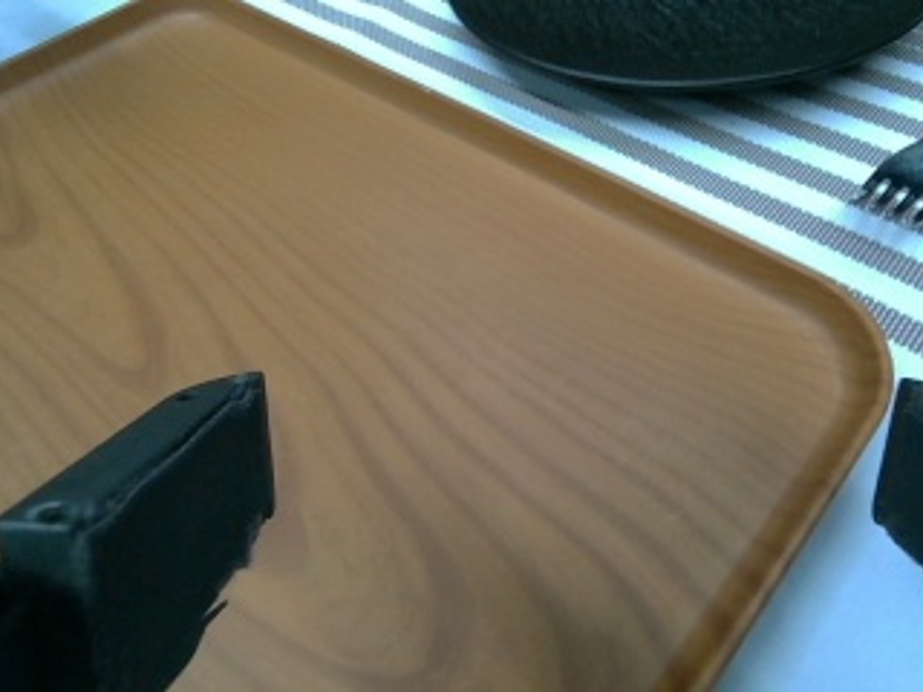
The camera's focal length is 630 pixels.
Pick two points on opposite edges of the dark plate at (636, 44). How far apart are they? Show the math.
Physical size ≈ 14.4 cm
Edge pixels: (491, 44), (886, 44)
Size in pixels = 886 - 491 = 395 px
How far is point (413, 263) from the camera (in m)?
0.206
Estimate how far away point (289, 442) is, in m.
0.171
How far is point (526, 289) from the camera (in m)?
0.195
